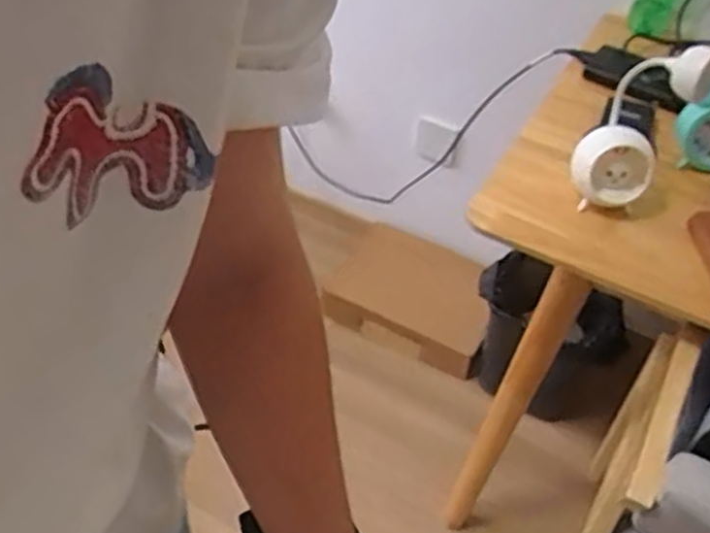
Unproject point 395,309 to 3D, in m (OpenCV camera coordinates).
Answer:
(0.094, 0.098, 1.789)

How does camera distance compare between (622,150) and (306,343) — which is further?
(622,150)

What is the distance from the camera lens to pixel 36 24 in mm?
197

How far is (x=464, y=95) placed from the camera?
155.8 centimetres

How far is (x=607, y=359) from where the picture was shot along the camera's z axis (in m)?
1.39

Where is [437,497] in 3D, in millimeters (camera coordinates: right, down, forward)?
(163, 451, 1514)

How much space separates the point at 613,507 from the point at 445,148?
2.842 feet

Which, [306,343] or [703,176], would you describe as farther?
[703,176]

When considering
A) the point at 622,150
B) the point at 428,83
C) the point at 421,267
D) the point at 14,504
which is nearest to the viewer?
the point at 14,504

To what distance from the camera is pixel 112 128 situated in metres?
0.24

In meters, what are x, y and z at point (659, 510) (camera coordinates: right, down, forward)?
(0.300, 0.240, 0.761)

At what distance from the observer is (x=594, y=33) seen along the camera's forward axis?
1300mm

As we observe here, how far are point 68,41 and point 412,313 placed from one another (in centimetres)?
158.0

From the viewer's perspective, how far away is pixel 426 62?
1.62 m

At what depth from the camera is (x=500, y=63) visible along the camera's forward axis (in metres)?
1.47

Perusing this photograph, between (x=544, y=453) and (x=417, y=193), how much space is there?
61.4 centimetres

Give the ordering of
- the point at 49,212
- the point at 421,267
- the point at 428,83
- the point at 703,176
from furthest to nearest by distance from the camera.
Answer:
the point at 421,267, the point at 428,83, the point at 703,176, the point at 49,212

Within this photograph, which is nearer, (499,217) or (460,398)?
(499,217)

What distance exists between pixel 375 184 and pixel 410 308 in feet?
0.96

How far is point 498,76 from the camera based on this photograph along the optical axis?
148.3 centimetres

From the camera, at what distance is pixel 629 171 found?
909 mm

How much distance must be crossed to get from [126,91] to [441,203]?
1.47 meters

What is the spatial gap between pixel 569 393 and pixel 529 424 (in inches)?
6.58
